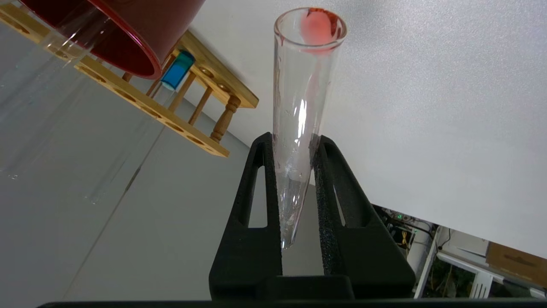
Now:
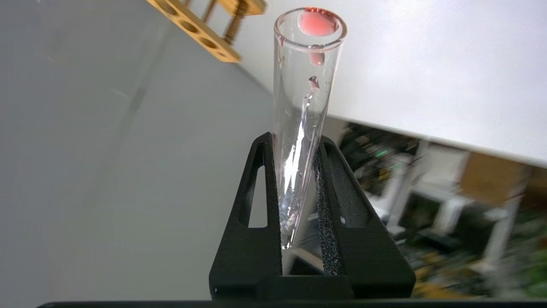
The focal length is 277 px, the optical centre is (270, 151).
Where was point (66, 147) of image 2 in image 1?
[50, 229]
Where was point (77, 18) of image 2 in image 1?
[81, 104]
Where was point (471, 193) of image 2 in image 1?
[498, 270]
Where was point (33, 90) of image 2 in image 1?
[25, 172]
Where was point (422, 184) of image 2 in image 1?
[444, 254]
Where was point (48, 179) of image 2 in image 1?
[24, 263]
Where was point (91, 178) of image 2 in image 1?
[72, 260]
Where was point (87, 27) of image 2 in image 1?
[89, 112]
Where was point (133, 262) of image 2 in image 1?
out of view
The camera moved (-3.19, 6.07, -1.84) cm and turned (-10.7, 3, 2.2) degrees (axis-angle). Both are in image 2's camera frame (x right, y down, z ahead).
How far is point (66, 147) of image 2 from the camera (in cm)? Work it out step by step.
Same point in image 1: (50, 229)
Lens distortion: small
Without the rotation = (50, 229) rotated by (10.7, -3, -2.2) degrees = (37, 186)
Shift in y = 186 - 147 = 39 px
Pixels from centre = 186 - 151 = 35 px
Depth = (focal length * move down - pixels from centre * move ahead) / shift = (277 * 6.07 - 35 * (-1.84)) / 39 = (1681.39 - (-64.4)) / 39 = 1745.79 / 39 = 44.8 cm
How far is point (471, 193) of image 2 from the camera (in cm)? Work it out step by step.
Same point in image 1: (498, 270)
Lens distortion: small
Without the rotation = (498, 270) rotated by (10.7, -3, -2.2) degrees = (466, 202)
Shift in y = 202 - 193 = 9 px, too small to triangulate
Estimated depth: about 203.1 cm
